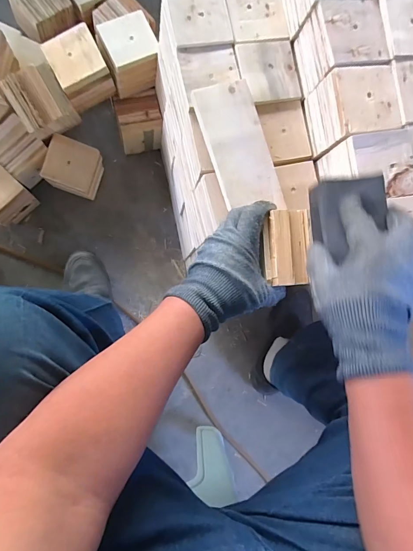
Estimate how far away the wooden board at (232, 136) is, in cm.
47.1
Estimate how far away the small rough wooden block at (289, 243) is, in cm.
39.7
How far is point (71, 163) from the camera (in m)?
0.65
